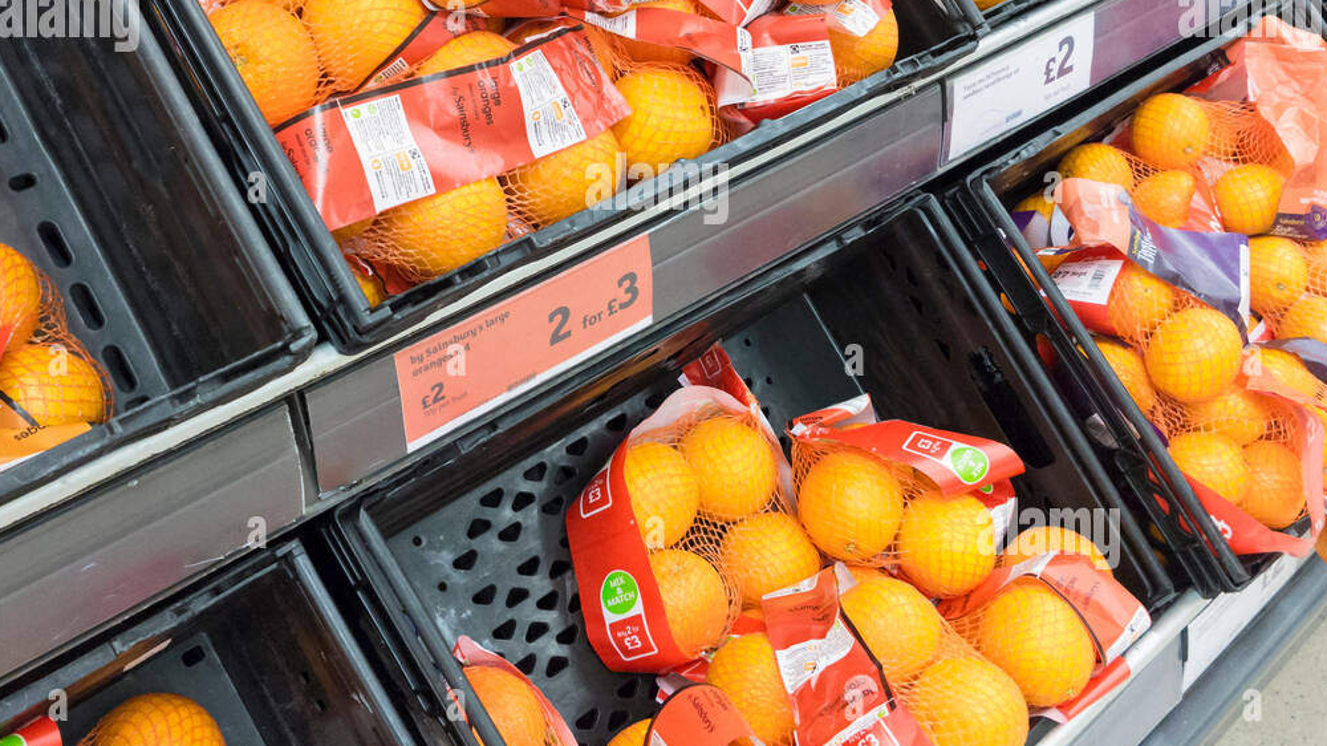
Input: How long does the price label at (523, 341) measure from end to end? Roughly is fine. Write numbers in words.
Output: One hundred forty-three millimetres
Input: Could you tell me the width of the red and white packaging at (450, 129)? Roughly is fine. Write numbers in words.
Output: Fifty-four millimetres
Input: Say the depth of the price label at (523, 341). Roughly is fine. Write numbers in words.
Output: Eight hundred ninety-two millimetres
